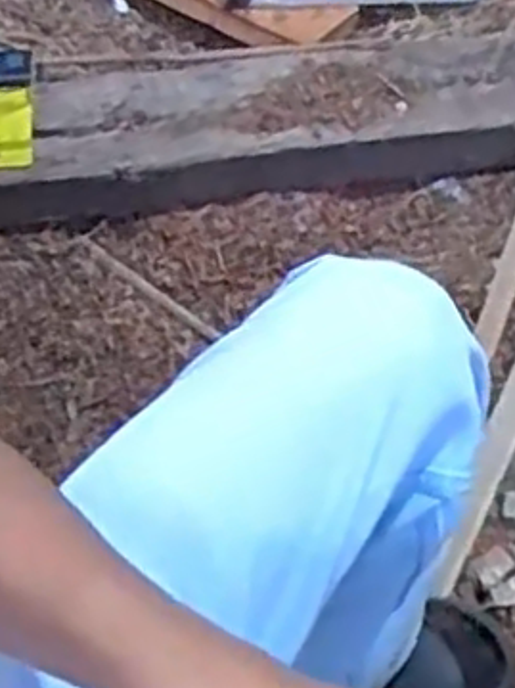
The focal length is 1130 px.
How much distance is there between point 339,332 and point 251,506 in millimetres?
85

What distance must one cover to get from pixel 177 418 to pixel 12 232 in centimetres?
56.9

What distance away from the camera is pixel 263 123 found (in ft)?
3.28

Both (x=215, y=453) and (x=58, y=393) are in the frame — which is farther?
(x=58, y=393)

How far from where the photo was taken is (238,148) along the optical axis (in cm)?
99.5

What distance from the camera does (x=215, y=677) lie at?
1.046 ft

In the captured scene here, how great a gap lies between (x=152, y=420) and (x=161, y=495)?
34 millimetres

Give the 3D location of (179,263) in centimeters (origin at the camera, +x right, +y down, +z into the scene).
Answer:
(-7.1, -7.4, 104.1)

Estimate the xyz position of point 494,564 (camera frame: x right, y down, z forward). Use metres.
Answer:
(0.188, 0.171, 0.916)

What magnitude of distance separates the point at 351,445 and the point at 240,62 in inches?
24.37

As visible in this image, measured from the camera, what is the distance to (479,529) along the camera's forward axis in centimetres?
92.7

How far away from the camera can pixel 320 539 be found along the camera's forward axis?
0.50 meters

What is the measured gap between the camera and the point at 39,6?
1.15 m

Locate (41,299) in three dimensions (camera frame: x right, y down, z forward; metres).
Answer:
(-0.191, -0.041, 1.021)

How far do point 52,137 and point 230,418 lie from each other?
0.56 m

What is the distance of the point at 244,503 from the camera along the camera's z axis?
0.51 metres

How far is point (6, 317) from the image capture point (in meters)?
1.00

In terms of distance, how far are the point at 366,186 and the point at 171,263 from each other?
19.7 cm

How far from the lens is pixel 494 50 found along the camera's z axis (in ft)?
3.42
